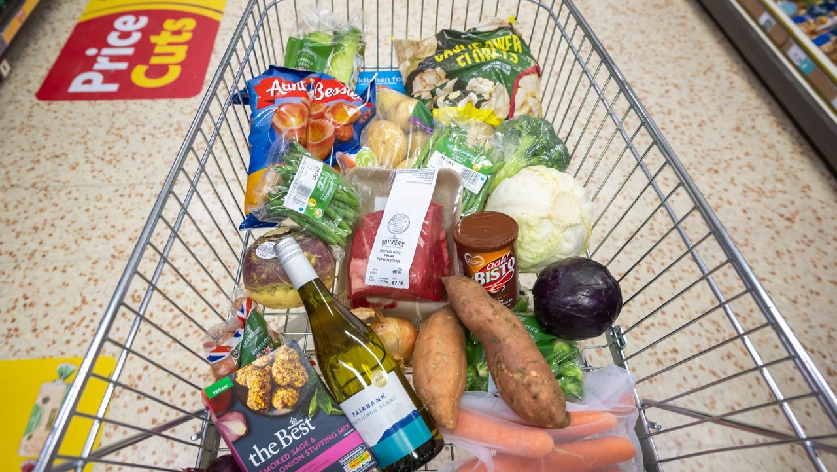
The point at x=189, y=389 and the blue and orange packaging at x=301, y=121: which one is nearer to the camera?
the blue and orange packaging at x=301, y=121
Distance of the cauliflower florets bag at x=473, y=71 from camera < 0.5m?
no
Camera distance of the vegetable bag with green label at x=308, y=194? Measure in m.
about 0.740m
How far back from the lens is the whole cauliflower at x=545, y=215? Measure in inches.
about 30.5in
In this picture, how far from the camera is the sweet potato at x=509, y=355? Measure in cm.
about 65.3cm
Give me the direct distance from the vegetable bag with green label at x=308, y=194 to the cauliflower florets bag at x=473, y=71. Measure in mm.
about 379mm
